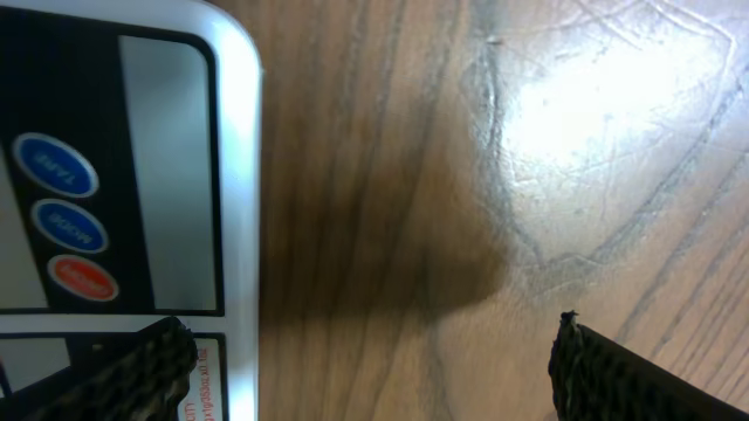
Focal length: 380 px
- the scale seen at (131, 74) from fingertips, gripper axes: 46mm left / 64mm up / 6mm forward.
